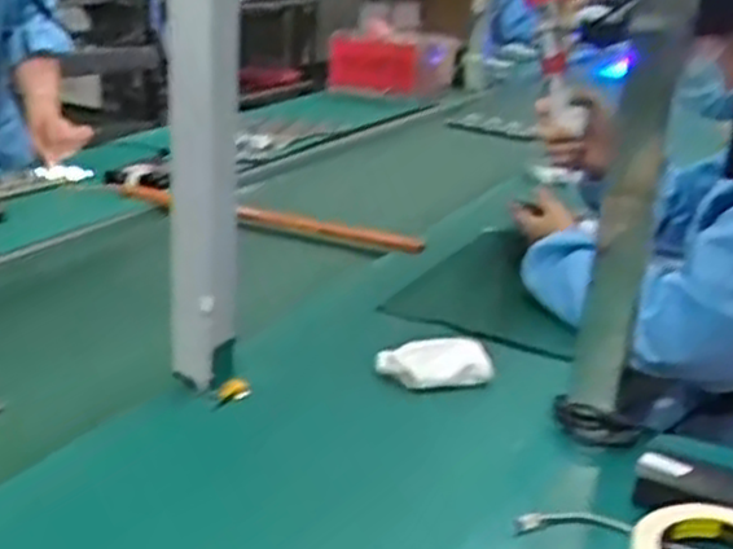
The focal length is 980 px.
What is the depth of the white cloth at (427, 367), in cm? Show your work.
Opposite edges: (375, 369), (491, 360)
Real size ≈ 11.2 cm
Apparent size = √((491 - 375)² + (369 - 360)²) = 116 px
Distance = focal length · real size / apparent size = 980 · 11.2 / 116 = 94.6 cm
